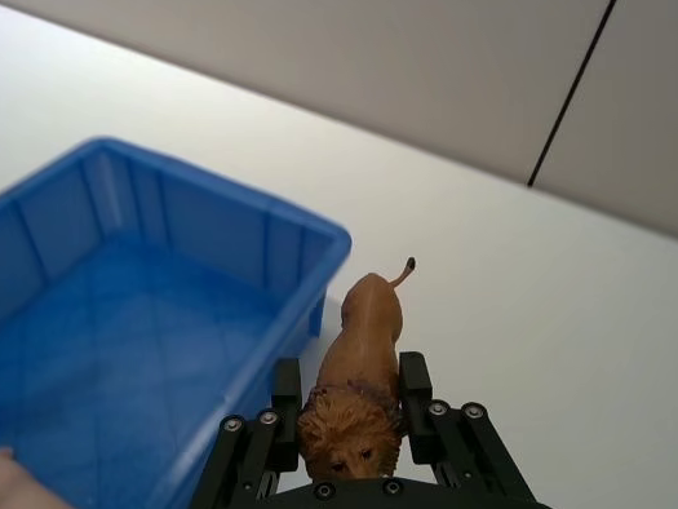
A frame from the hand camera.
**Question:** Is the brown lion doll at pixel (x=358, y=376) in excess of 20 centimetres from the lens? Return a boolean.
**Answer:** false

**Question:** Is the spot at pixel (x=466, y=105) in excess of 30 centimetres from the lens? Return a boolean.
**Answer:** true

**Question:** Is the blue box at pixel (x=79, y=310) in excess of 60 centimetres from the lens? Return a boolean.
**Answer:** false

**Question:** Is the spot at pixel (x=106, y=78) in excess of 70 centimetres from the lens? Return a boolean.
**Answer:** false

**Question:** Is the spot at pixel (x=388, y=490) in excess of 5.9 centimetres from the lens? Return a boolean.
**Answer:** true

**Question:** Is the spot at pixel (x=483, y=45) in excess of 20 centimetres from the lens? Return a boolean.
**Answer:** true

